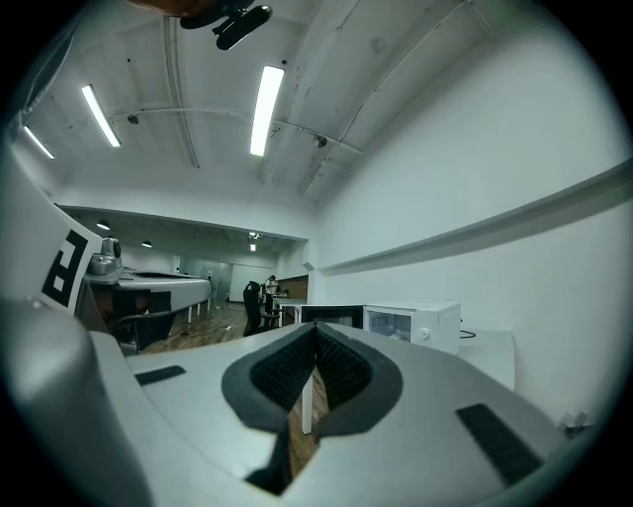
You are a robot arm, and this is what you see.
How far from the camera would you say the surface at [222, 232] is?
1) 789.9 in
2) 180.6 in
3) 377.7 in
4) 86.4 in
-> 2
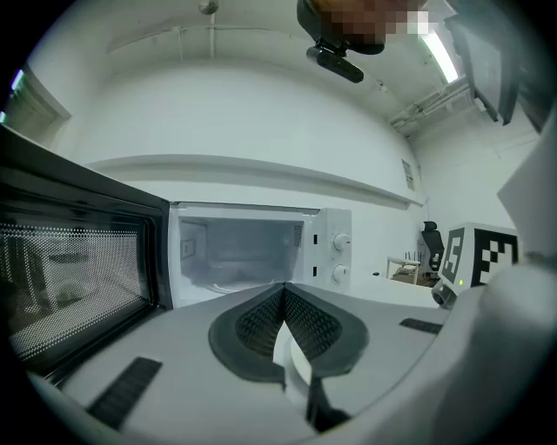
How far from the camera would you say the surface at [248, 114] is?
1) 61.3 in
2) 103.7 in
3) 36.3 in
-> 3
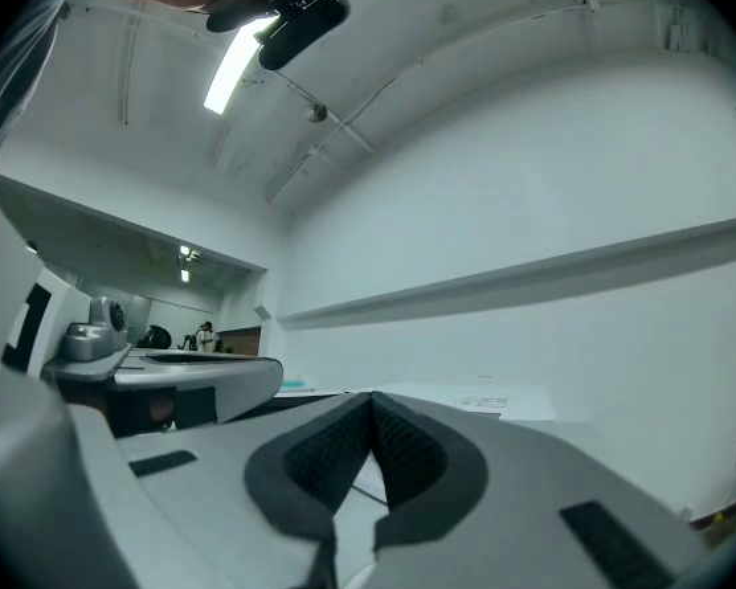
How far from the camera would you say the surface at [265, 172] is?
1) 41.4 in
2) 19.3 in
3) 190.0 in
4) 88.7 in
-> 4
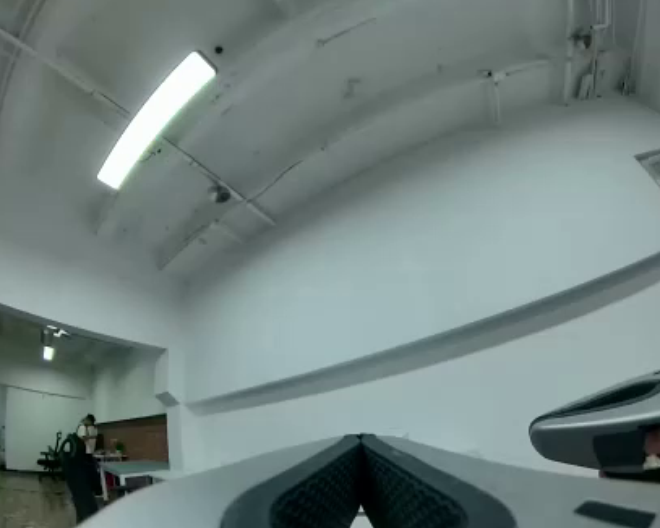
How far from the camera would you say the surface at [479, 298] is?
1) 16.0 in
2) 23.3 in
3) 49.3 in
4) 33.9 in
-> 3
